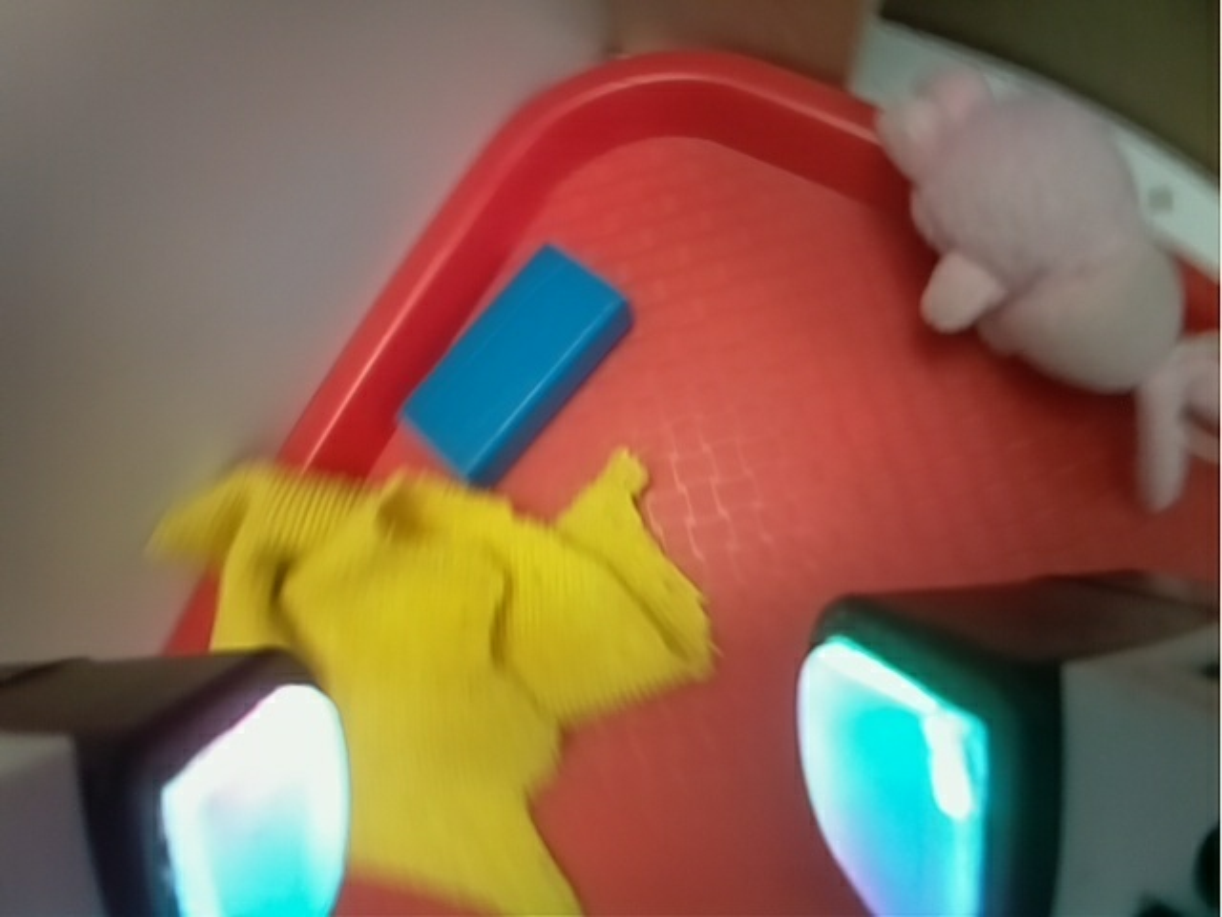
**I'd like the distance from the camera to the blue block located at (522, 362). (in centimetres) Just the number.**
16.5

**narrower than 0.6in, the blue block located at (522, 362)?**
no

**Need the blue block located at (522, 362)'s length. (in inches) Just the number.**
2.5

